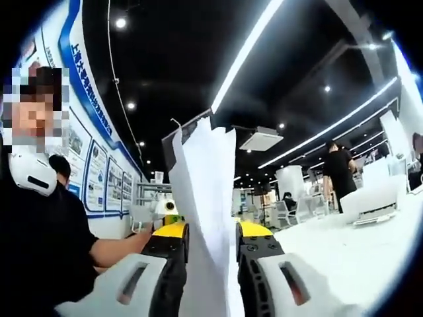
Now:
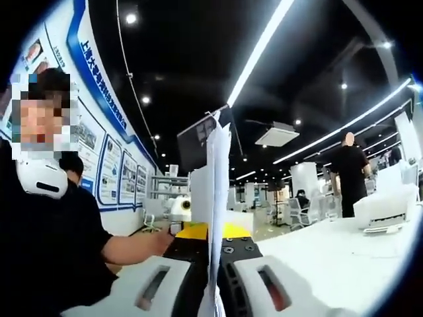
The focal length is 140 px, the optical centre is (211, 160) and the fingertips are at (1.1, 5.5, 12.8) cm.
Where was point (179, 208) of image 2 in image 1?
[163, 209]
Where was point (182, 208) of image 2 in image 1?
[166, 209]
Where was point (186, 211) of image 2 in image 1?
[170, 212]
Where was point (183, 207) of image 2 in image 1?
[167, 208]
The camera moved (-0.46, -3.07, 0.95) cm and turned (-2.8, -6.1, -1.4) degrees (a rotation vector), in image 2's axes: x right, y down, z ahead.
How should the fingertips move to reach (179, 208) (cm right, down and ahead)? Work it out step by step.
In image 1: (163, 209)
Lens distortion: small
Without the rotation = (163, 209) rotated by (2.8, 6.1, 1.4) degrees = (179, 199)
Disparity in y = 199 - 208 = -9 px, too small to triangulate
Depth ≈ 31.2 cm
Right of the camera ≈ -7.7 cm
Down from the camera ≈ 11.4 cm
From the fingertips = (right, down, depth) - fingertips = (-7.7, 11.4, 31.2) - (1.1, 5.5, 12.8) = (-8.8, 5.9, 18.4) cm
If I closed now, would that point be between the fingertips? no
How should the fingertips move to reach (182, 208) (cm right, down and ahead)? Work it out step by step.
In image 1: (166, 209)
Lens distortion: small
Without the rotation = (166, 209) rotated by (2.8, 6.1, 1.4) degrees = (181, 199)
Disparity in y = 199 - 208 = -9 px, too small to triangulate
Depth ≈ 31.4 cm
Right of the camera ≈ -7.0 cm
Down from the camera ≈ 11.4 cm
From the fingertips = (right, down, depth) - fingertips = (-7.0, 11.4, 31.4) - (1.1, 5.5, 12.8) = (-8.1, 5.9, 18.6) cm
If I closed now, would that point be between the fingertips? no
